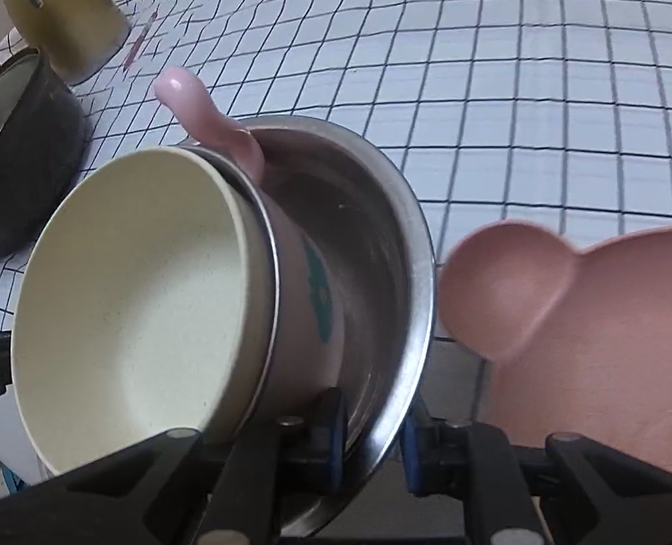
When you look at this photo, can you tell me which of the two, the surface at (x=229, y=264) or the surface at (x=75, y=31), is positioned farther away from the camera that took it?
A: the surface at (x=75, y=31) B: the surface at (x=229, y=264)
A
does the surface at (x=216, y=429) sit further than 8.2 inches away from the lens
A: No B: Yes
A
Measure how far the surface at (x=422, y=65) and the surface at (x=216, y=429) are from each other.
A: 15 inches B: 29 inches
A
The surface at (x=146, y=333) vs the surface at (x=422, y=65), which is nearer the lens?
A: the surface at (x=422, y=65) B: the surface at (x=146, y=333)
B
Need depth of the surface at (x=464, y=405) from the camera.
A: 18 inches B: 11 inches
B
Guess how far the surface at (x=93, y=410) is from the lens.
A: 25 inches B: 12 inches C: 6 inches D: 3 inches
C
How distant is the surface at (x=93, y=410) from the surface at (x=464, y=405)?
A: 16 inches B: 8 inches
B
